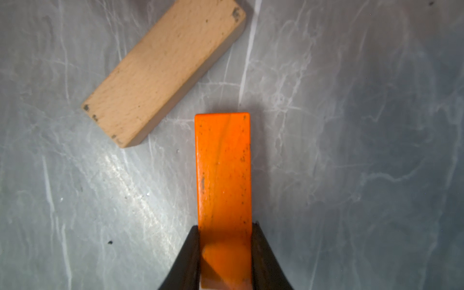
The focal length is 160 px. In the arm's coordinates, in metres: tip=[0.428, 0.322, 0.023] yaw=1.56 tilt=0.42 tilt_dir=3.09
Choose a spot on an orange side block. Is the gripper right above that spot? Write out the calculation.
Orange side block: pixel (221, 130)
Spot straight below the gripper: (228, 234)
Error right in the picture ≈ -0.004 m
Error up in the picture ≈ 0.056 m
Picture right, in the arm's axes = (cos(yaw), sin(yaw)) = (cos(1.56), sin(1.56)) = (0.011, 1.000)
Picture up, in the arm's axes = (-sin(yaw), cos(yaw)) = (-1.000, 0.011)
Move = error right × picture right + error up × picture up = -0.004 × (0.011, 1.000) + 0.056 × (-1.000, 0.011) = (-0.056, -0.003) m
New position = tip + move = (0.428, 0.322) + (-0.056, -0.003) = (0.372, 0.319) m
Distance to move = √((-0.056)² + (-0.003)²) = 0.056 m
Lined up (within 0.02 m)? 0.056 ≥ 0.02, so no
